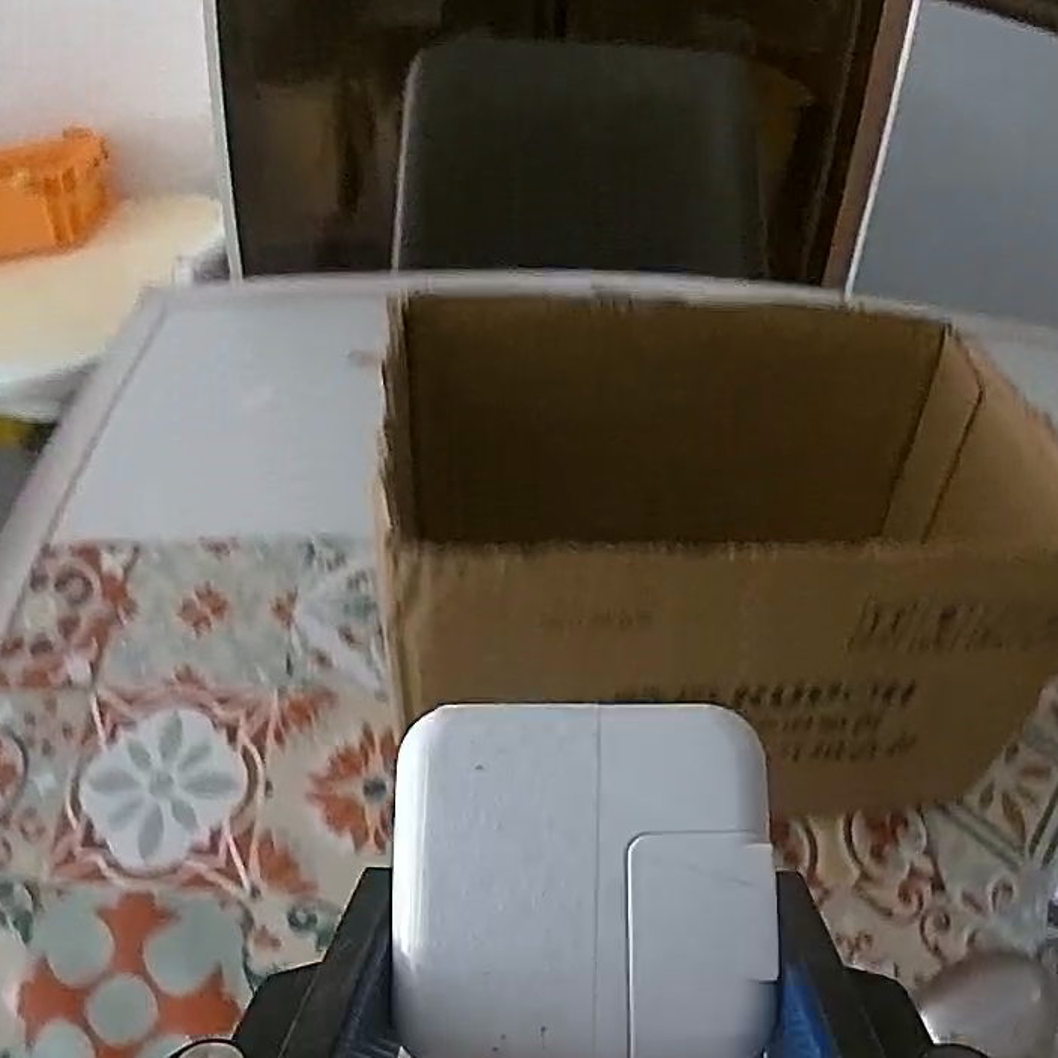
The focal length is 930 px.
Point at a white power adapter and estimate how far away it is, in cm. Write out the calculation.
Location: (577, 857)
Edge pixels: (392, 891), (774, 891)
Span in pixels = 774 − 392 = 382 px
Real span ≈ 4.5 cm
Depth = focal length × real span / span in pixels = 930 × 4.5 / 382 = 11.0 cm
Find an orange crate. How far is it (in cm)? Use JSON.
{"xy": [27, 199], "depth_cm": 110.7}
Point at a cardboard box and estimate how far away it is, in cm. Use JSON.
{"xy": [803, 517], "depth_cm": 42.3}
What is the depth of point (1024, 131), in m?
0.93
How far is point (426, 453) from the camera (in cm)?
37.1
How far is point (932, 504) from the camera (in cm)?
38.4
